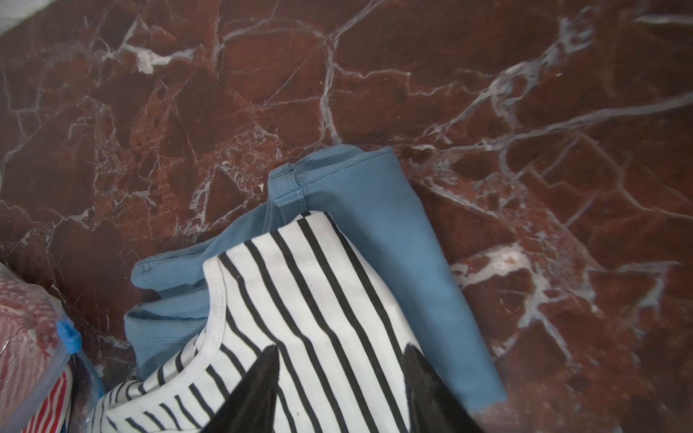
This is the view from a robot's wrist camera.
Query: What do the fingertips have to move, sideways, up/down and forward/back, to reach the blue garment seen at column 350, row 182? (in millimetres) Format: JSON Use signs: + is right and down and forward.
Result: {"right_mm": 7, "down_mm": -35, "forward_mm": 92}
